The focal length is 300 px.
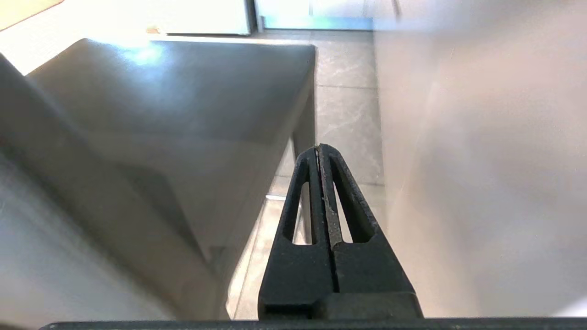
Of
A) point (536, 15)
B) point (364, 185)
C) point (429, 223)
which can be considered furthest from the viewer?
point (364, 185)

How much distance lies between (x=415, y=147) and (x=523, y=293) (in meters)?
0.364

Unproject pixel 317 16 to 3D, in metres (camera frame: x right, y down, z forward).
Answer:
(0.143, -0.909, 1.811)

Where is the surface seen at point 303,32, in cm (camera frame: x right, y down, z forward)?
(6.3, -84.0, 187.2)

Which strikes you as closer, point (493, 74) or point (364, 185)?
point (493, 74)

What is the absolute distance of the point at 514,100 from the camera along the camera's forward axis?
0.777 ft

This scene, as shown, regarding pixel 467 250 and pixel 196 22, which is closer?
pixel 467 250

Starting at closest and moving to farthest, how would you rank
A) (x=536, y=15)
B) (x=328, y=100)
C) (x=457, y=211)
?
(x=536, y=15)
(x=457, y=211)
(x=328, y=100)

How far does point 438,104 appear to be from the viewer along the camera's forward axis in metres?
0.435

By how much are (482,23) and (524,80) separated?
120 mm

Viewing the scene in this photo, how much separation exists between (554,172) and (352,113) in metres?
1.158

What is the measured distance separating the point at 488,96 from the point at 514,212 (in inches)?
4.66

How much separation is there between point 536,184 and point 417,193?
311mm

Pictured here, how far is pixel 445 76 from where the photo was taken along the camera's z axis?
1.353 feet

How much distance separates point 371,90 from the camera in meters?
1.441

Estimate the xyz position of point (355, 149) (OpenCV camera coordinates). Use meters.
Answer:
(0.241, -0.060, 1.156)

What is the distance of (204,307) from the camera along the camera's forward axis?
19.7cm

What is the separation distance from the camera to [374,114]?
4.296 feet

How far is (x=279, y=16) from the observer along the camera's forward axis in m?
1.854

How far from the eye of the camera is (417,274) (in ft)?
1.527

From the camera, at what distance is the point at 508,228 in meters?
0.228

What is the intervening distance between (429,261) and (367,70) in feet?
4.326
